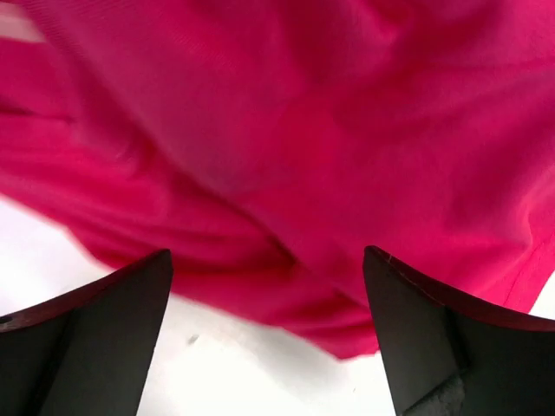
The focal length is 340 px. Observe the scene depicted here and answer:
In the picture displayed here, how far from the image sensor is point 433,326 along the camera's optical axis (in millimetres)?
81

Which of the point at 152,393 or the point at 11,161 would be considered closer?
the point at 11,161

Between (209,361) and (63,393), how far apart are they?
149mm

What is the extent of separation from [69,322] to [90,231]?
139mm

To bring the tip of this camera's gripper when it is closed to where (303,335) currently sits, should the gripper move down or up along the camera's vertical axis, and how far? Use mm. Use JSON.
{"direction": "down", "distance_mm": 54}

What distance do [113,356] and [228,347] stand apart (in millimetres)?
127

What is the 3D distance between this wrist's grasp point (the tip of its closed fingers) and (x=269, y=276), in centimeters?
4.9

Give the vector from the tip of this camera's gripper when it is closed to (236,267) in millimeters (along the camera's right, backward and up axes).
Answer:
(-20, -49, -14)

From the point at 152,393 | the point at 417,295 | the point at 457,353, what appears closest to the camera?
the point at 457,353

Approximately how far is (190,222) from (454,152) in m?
0.138

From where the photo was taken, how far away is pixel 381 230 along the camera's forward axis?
17.2 centimetres

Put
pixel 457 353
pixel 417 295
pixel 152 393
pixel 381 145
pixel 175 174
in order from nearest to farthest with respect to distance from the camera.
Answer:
1. pixel 457 353
2. pixel 417 295
3. pixel 381 145
4. pixel 175 174
5. pixel 152 393

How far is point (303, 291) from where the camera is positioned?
0.627ft

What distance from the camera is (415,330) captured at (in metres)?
0.091

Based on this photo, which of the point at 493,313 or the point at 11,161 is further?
the point at 11,161

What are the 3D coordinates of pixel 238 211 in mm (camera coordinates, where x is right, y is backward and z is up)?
(-22, -186, 0)

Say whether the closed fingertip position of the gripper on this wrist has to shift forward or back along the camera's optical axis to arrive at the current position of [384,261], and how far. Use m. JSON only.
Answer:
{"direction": "back", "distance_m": 0.028}

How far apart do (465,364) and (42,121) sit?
21.3 centimetres

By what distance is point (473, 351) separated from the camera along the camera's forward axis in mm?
64

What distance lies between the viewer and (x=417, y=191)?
165 mm

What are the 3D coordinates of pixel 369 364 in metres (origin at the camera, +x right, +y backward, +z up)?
(0.057, -0.213, -0.097)

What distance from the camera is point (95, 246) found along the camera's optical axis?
0.669ft

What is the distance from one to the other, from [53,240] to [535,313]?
0.308 m

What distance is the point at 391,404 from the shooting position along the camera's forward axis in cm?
21.3

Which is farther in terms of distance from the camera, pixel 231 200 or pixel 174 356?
pixel 174 356

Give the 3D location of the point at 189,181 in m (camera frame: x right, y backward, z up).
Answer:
(-0.048, -0.184, 0.015)

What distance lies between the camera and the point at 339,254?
0.179m
